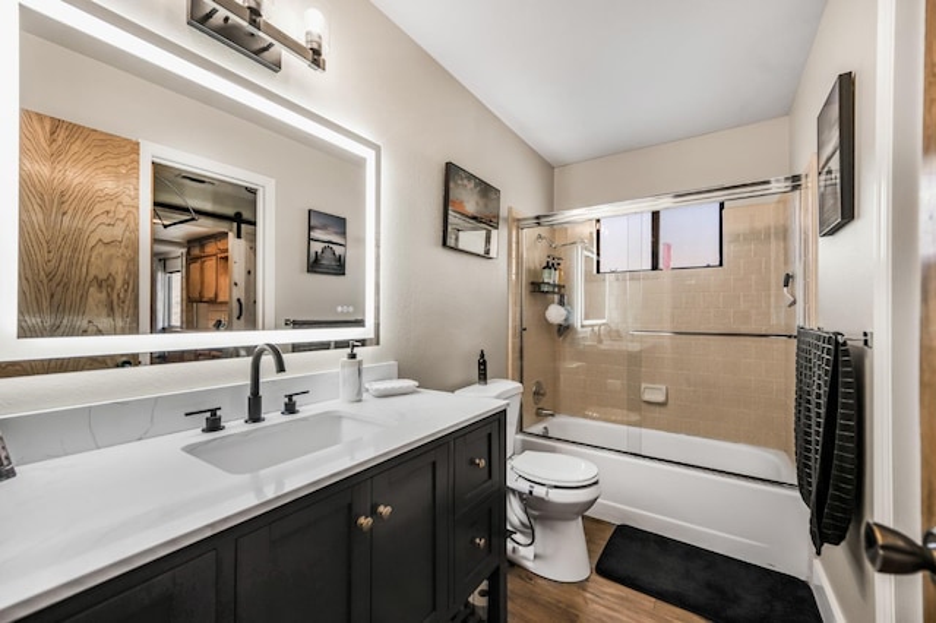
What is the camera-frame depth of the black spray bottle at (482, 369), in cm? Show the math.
Edge pixels: (482, 349), (482, 384)
Physical size parallel to the image plane ≈ 21.0 cm
Size in pixels = 384 − 349 = 35 px
Focal length ≈ 400 px
Distance = focal length × physical size / size in pixels = 400 × 21.0 / 35 = 240.0 cm
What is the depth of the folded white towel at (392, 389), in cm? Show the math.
Edge pixels: (366, 390), (419, 385)
Physical size parallel to the image plane ≈ 20.9 cm
Size in pixels = √((419 − 366)² + (390 − 385)²) = 53 px
Distance = focal length × physical size / size in pixels = 400 × 20.9 / 53 = 157.7 cm
